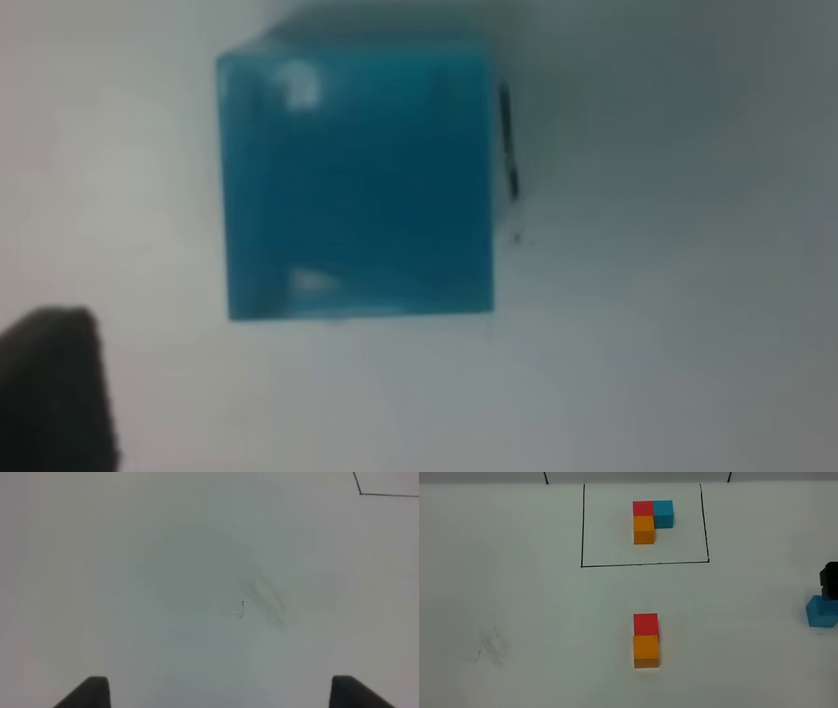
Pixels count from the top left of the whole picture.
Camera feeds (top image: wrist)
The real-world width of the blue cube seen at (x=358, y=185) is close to 4 cm.
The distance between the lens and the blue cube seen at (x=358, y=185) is 16 cm.
